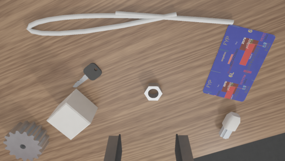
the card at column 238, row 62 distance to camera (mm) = 250
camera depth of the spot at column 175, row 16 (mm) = 228
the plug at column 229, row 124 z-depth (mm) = 269
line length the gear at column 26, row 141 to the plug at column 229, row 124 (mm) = 263
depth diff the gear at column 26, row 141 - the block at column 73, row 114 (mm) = 38
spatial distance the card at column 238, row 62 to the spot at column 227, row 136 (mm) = 97
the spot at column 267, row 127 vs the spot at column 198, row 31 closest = spot at column 198, row 31
